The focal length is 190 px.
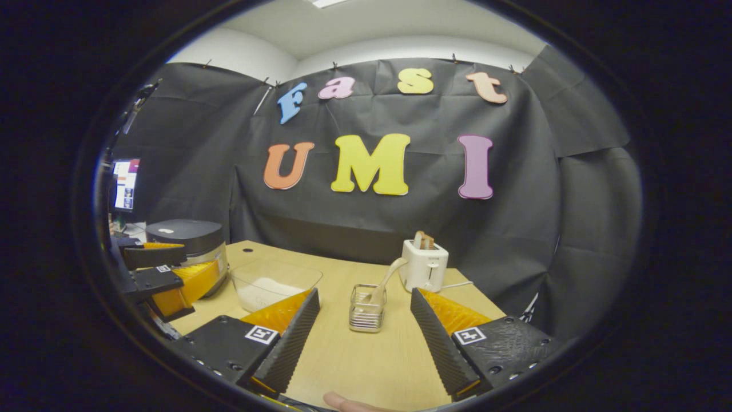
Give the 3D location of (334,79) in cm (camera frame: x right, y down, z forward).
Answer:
(-22.1, -98.0, 88.6)

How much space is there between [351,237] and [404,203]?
0.953 feet

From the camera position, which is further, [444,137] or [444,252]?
[444,137]

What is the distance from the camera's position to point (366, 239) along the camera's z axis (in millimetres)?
805

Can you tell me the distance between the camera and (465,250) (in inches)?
28.16

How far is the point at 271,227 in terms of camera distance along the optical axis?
2.996 feet

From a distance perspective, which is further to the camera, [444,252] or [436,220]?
[436,220]

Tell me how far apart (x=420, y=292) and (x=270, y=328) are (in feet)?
0.387

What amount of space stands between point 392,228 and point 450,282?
1.166 feet

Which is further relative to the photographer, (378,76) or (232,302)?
(378,76)

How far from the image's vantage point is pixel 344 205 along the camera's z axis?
825 millimetres

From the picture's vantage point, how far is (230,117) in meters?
0.814

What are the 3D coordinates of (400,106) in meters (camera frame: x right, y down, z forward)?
(0.164, -0.596, 0.769)

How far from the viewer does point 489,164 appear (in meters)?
0.621

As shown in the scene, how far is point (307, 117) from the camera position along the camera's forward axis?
906 mm

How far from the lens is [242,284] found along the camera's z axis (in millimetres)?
290

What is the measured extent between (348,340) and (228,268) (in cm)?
43.4

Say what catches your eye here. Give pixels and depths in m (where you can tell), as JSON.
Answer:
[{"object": "wire holder", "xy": [366, 309]}, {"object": "wooden spoon", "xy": [384, 281], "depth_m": 0.407}]
